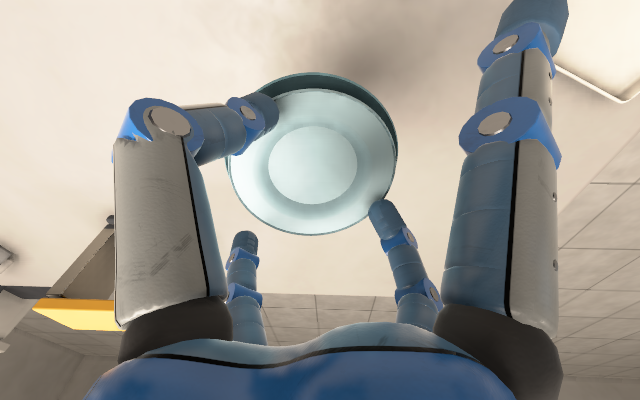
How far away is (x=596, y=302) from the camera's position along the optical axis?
2.27 metres

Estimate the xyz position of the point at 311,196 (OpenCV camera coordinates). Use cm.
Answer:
(-0.6, -0.2, 16.7)

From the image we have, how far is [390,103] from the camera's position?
0.29 metres

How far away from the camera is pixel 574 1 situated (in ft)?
0.70

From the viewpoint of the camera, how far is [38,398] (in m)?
3.86

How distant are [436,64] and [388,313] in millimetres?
2837

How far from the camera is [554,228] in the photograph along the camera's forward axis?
1.87 inches

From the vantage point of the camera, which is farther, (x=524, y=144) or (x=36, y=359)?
(x=36, y=359)

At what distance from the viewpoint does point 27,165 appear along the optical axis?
376 millimetres

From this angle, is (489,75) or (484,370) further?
(489,75)

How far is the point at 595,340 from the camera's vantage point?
294.5 centimetres

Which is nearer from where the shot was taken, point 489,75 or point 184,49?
point 489,75

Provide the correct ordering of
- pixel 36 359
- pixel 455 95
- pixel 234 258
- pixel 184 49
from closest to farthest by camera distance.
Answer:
pixel 234 258
pixel 184 49
pixel 455 95
pixel 36 359

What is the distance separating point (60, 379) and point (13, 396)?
653mm

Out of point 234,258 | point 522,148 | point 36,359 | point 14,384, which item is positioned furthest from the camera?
point 36,359

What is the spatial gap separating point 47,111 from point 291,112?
0.39 metres

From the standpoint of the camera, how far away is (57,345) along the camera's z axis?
4125 mm

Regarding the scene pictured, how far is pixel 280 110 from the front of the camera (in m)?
0.12

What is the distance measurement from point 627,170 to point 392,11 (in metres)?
1.84

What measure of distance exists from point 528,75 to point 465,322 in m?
0.06

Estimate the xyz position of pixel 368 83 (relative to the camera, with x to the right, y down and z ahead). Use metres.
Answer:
(0.055, -0.131, 0.272)

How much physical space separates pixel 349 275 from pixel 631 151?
1.63 m

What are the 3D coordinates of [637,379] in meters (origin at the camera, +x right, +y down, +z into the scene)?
(5.397, 3.051, 4.101)
